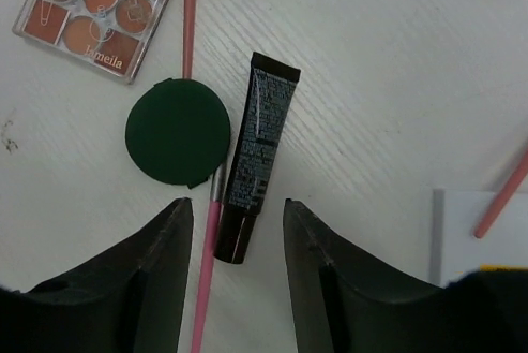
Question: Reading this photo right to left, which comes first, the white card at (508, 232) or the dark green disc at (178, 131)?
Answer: the white card

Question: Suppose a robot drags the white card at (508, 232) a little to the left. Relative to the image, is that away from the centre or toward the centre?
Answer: toward the centre

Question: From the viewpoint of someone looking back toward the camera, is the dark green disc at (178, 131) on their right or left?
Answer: right

